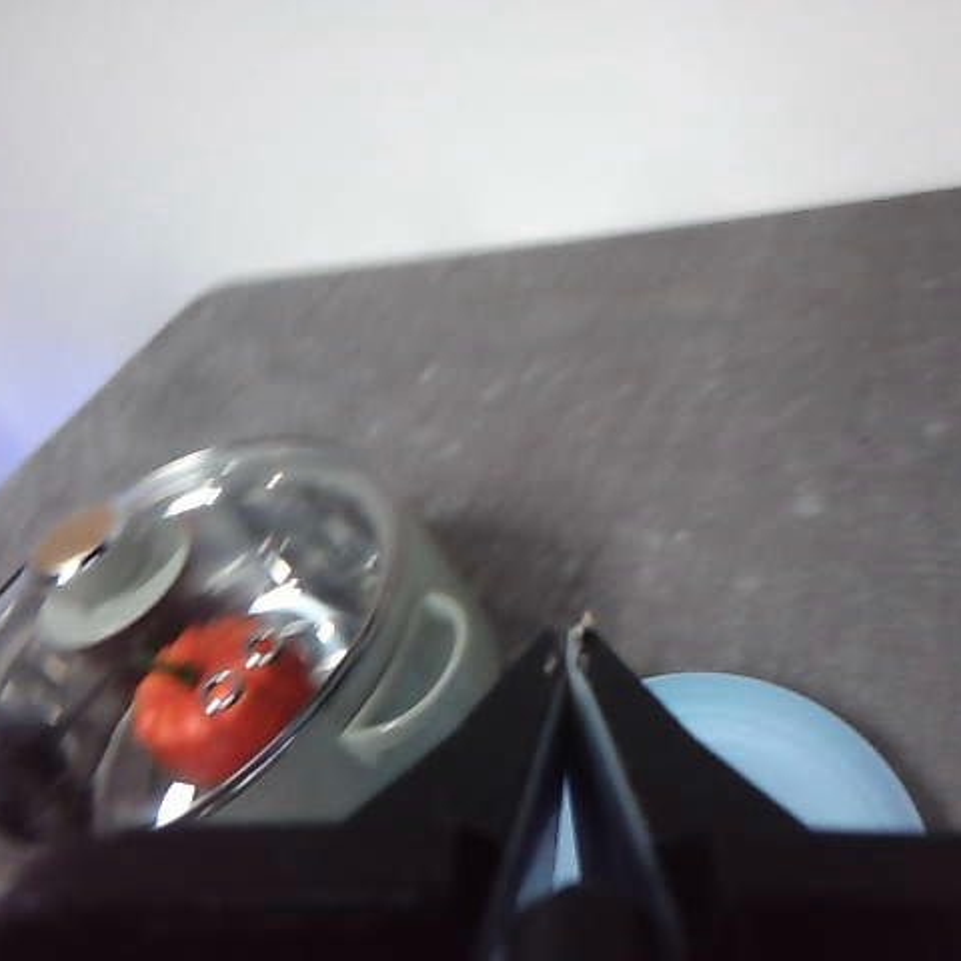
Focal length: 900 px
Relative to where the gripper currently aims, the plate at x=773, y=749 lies nine centimetres right and nineteen centimetres down.
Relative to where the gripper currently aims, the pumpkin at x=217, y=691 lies sixteen centimetres left and sixteen centimetres down.
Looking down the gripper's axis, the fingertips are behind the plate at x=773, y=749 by twenty-two centimetres.
